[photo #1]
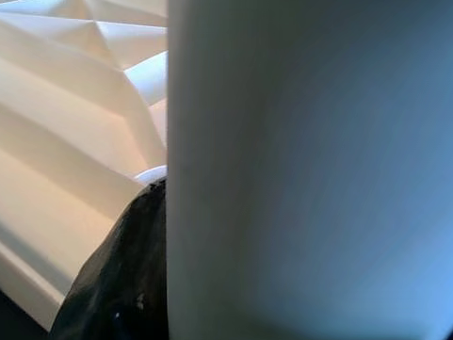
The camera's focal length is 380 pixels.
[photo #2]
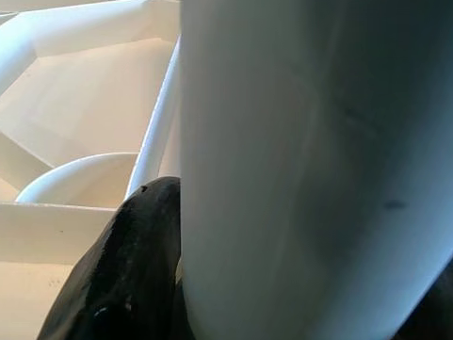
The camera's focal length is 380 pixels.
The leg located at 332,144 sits 50 millimetres from the camera.
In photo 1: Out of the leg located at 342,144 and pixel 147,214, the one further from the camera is pixel 147,214.
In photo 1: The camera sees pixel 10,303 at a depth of 139 millimetres.
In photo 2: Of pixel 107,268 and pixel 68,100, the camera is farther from pixel 68,100.
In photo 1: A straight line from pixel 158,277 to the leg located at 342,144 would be 36 millimetres long.
